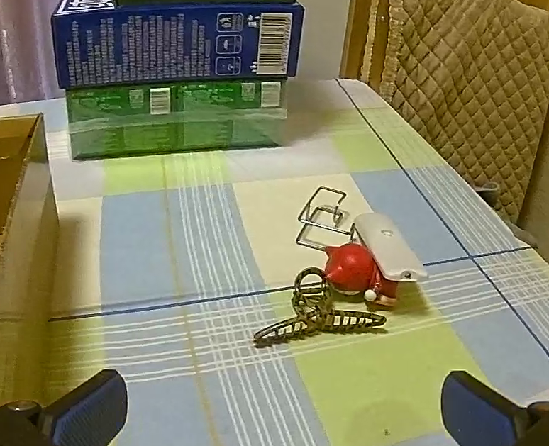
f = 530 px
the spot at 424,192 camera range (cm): 62.7
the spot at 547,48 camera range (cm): 89.5
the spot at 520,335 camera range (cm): 44.6
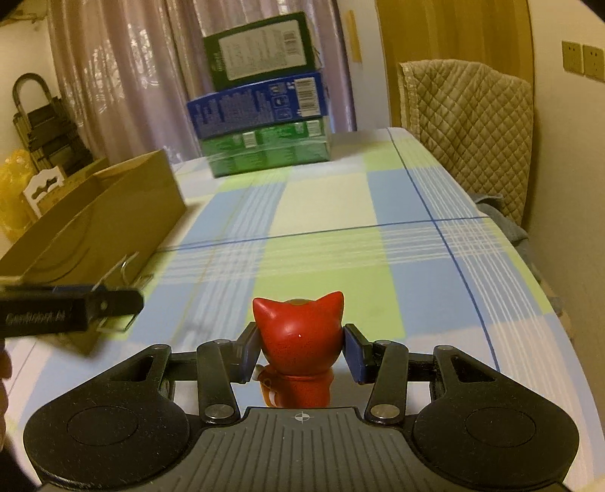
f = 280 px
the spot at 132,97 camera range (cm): 130.3
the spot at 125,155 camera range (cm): 156.1
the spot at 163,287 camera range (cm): 34.3
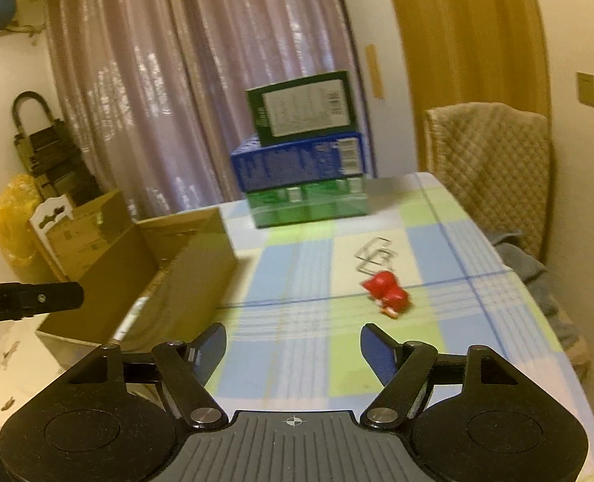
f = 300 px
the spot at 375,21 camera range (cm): 77.8
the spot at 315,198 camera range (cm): 64.8
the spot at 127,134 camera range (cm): 158.6
